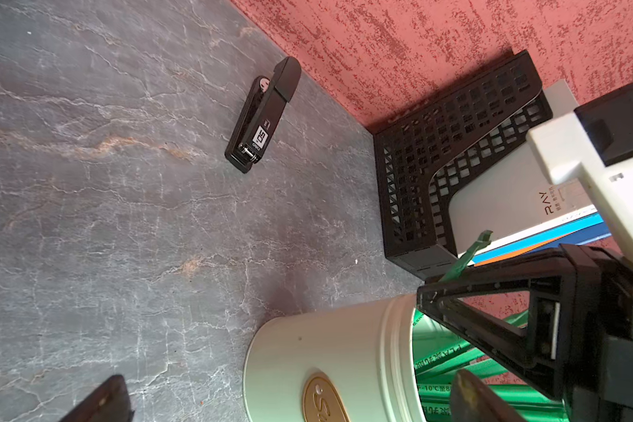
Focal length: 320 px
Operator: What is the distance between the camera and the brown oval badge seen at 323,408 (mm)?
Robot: 224
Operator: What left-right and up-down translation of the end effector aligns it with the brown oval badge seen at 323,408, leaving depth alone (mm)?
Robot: right 24, then down 131
